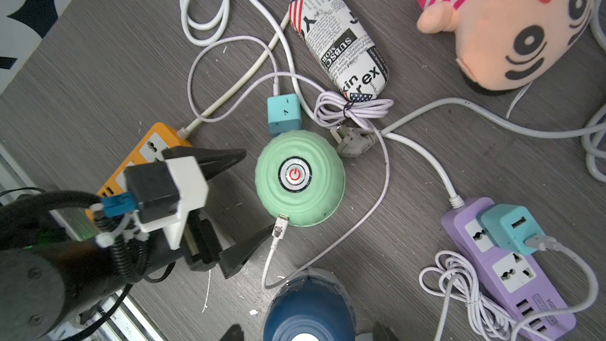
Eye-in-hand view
Input: If the purple power strip at x=508, y=266 slid a bit rightward in the camera's view, would the room between it and the gripper become smaller or larger?
Output: larger
Input: From the camera's view, the space between the orange power strip at x=151, y=145 and the purple power strip at x=508, y=266 lies on which side of the orange power strip at x=151, y=145, left or right?
Output: right
Input: A person stands in front of the camera, facing it. Which of their hands, left or right, is farther from the orange power strip at x=151, y=145?
Output: left
